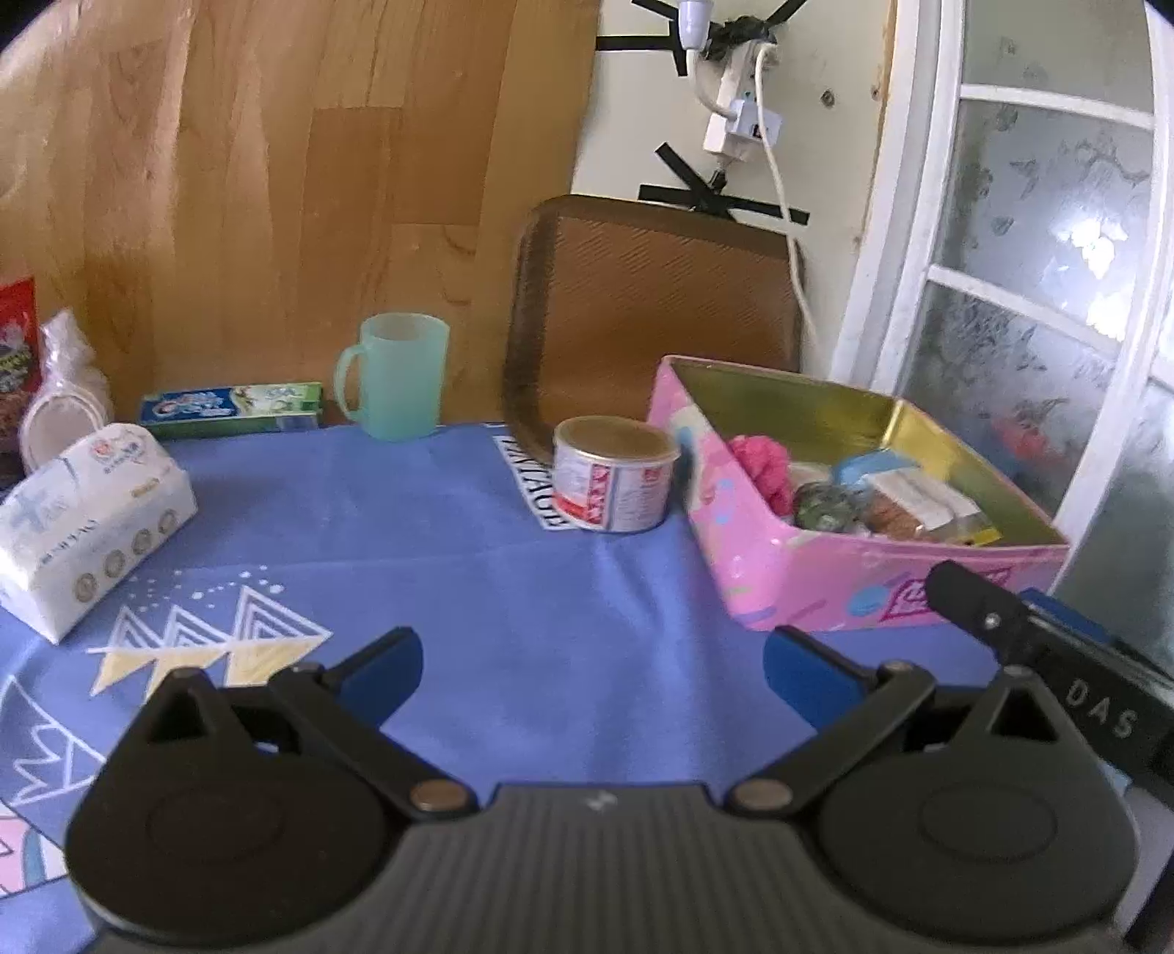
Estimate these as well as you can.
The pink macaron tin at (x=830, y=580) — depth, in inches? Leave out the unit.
10.9

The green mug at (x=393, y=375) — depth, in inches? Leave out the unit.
16.6

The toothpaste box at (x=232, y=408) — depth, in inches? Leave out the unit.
16.3

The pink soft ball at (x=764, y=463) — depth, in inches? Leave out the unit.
14.4

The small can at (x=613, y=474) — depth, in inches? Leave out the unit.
13.4

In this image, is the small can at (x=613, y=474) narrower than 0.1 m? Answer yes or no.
Yes

